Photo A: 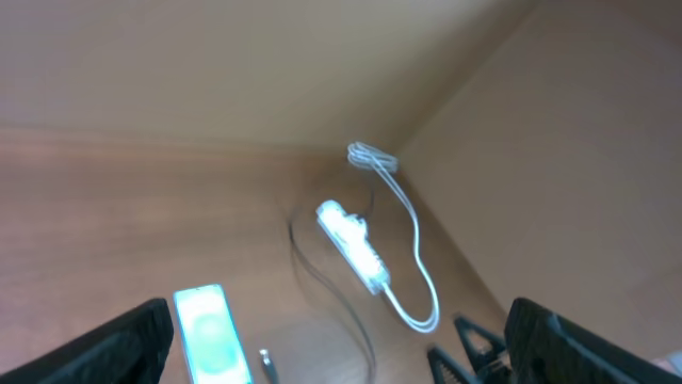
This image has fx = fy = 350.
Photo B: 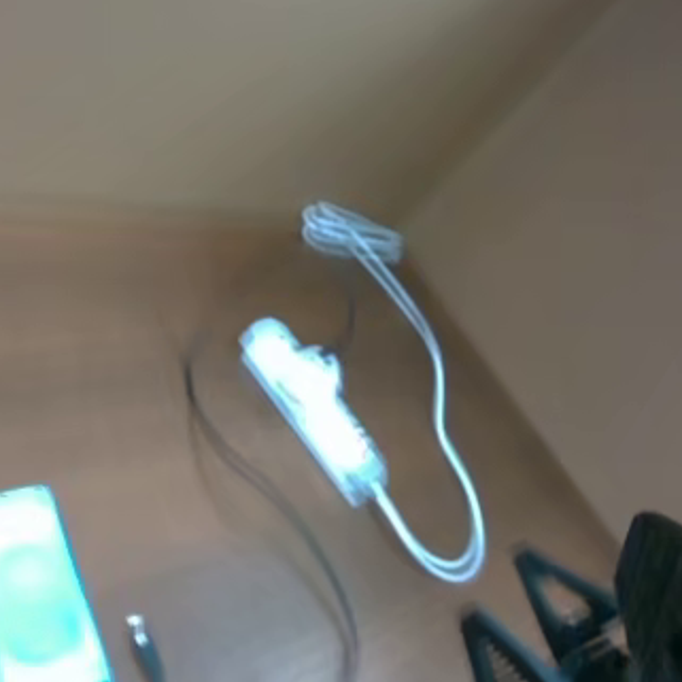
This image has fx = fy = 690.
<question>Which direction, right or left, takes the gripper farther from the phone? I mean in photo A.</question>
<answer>right</answer>
